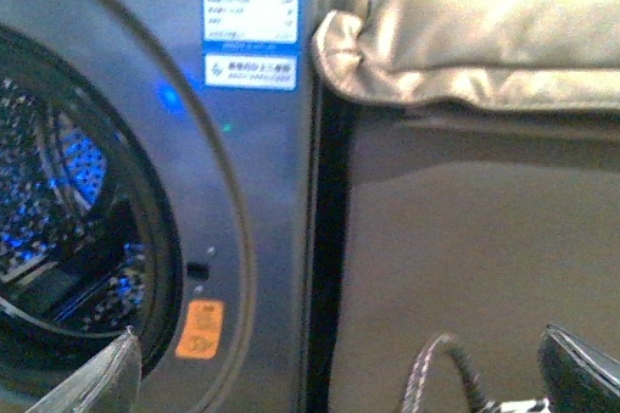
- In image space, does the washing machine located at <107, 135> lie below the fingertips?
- no
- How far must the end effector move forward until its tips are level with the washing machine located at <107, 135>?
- about 291 millimeters
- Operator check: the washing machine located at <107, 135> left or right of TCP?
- left
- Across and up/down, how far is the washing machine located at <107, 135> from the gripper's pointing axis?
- left by 151 millimeters and down by 55 millimeters
